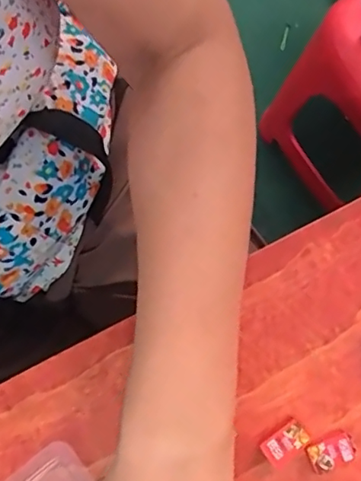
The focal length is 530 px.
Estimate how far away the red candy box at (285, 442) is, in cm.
30.5
